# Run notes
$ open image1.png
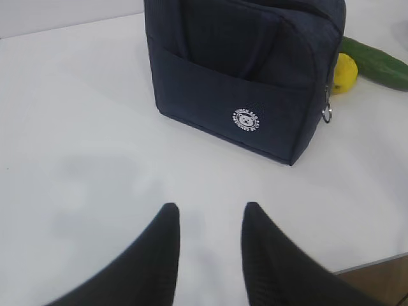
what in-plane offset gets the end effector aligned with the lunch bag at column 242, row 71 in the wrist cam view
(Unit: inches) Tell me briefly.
Jog 1.5 inches right and 1.0 inches up.
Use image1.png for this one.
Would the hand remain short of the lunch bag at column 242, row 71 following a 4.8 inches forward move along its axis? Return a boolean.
true
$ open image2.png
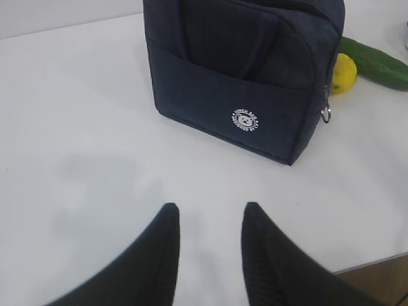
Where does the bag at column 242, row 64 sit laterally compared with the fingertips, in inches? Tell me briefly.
I'd say 1.4 inches right.
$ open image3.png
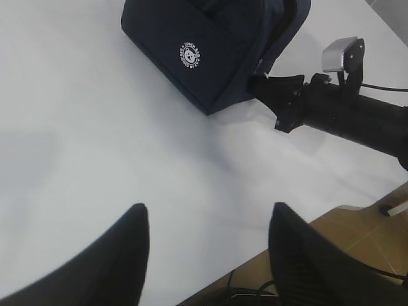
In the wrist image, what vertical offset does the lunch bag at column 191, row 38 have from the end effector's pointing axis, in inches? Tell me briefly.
Just 2.1 inches up.
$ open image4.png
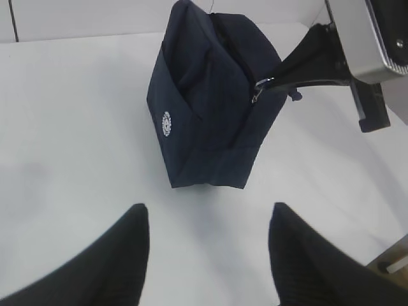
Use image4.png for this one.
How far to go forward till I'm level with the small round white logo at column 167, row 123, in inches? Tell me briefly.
Roughly 11.9 inches ahead of the tips.
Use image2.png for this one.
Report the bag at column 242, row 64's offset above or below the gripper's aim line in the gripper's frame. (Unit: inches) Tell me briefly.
Should be 1.3 inches up.
